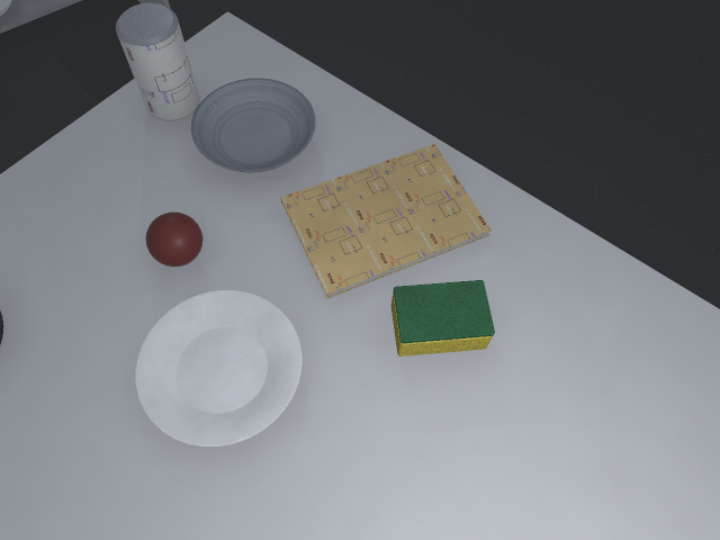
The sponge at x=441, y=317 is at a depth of 58.1cm.
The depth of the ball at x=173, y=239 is 60.4cm.
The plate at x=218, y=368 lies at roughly 59.0cm from the camera.
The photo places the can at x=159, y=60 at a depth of 66.2cm.
